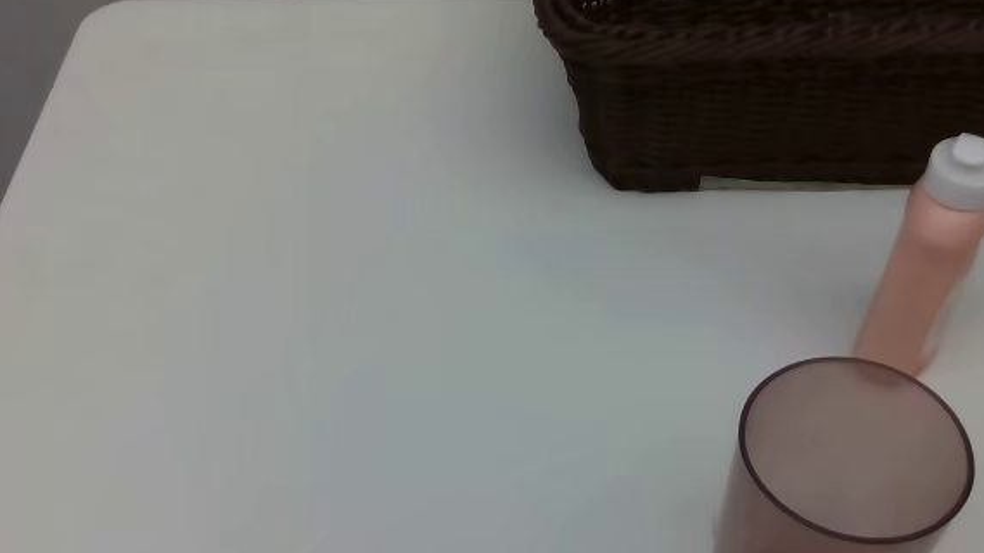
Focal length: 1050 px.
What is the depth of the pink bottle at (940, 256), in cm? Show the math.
True span ≈ 3.1 cm
Opposite edges: (898, 236), (970, 270)
Span in pixels = sqrt((970 - 898)^2 + (270 - 236)^2) = 80 px
Depth = focal length * true span / span in pixels = 1050 * 3.1 / 80 = 40.7 cm
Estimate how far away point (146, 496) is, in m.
0.436
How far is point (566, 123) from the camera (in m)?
0.590
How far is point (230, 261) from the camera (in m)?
0.527
